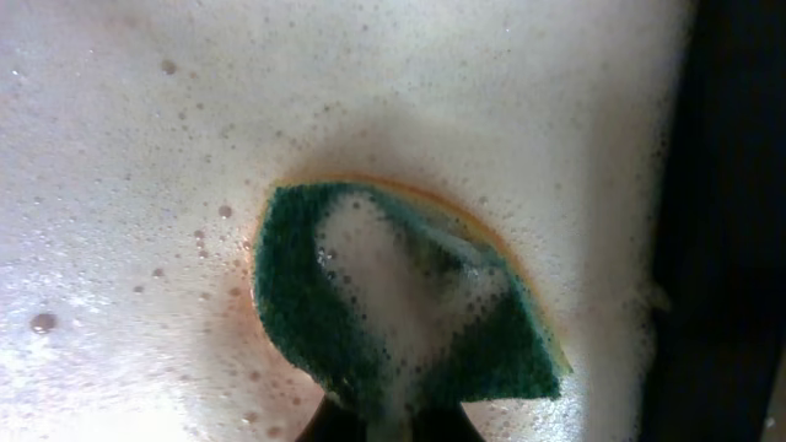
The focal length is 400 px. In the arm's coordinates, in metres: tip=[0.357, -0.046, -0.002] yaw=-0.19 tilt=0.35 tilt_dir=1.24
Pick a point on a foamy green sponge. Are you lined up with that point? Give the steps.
Foamy green sponge: pixel (307, 295)
Spot straight below the gripper: (389, 363)
Offset right in the image ≈ -0.017 m
Offset up in the image ≈ 0.020 m
Image right, in the arm's axes = (cos(yaw), sin(yaw)) = (cos(-0.19), sin(-0.19)) = (0.982, -0.189)
Image up, in the arm's axes = (-sin(yaw), cos(yaw)) = (0.189, 0.982)
Move = offset right × image right + offset up × image up = -0.017 × (0.982, -0.189) + 0.020 × (0.189, 0.982) = (-0.013, 0.023) m
Goal = tip + move = (0.357, -0.046) + (-0.013, 0.023) = (0.344, -0.023) m
Length of the move = √((-0.013)² + 0.023²) = 0.026 m
Lined up (within 0.02 m)? 0.026 ≥ 0.02, so no
